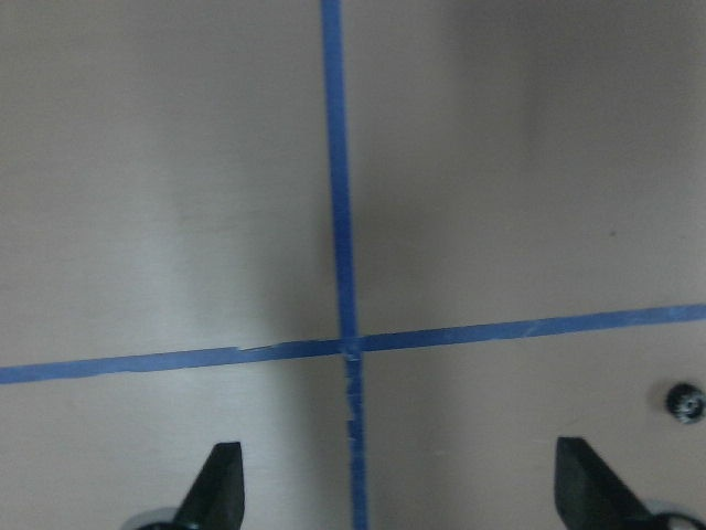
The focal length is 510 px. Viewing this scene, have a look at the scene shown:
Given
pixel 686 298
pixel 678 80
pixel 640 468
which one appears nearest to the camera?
pixel 678 80

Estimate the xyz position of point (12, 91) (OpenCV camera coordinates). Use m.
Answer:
(-0.172, -0.088, 0.256)

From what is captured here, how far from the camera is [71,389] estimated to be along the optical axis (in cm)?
28.9

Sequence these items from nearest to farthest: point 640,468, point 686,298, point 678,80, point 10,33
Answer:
1. point 10,33
2. point 678,80
3. point 686,298
4. point 640,468

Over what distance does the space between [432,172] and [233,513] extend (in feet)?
0.644

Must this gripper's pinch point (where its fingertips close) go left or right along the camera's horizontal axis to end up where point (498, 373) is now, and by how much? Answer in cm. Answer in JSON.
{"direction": "right", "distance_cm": 7.1}

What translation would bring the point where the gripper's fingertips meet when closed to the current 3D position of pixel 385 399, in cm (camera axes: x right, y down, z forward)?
(0.5, 2.0, 14.0)

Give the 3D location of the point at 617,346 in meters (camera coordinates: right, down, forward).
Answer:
(0.154, 0.047, 0.301)

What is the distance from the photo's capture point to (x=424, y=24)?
10.20 inches

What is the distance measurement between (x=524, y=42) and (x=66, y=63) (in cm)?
23.2

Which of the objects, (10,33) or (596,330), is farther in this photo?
(596,330)

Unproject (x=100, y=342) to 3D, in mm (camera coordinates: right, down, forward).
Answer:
(-142, 42, 285)

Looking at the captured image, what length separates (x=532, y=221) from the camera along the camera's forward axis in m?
0.283

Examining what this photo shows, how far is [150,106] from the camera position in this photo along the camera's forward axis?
0.855 ft

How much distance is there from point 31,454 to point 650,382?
36.8 cm

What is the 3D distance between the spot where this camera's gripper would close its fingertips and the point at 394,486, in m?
0.171

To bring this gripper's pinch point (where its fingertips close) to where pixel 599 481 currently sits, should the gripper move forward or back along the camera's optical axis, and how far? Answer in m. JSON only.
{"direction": "back", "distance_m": 0.041}

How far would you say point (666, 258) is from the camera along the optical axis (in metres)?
0.291

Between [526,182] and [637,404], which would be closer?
[526,182]

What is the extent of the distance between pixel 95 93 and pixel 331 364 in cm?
18.9

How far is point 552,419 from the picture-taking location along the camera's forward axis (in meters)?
0.309

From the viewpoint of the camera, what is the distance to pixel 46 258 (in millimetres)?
274

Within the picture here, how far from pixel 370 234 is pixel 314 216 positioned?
1.24 inches

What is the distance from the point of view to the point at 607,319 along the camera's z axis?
29.7 centimetres

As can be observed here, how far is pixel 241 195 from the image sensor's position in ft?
0.893

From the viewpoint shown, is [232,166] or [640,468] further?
[640,468]

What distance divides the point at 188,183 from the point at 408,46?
0.441 feet
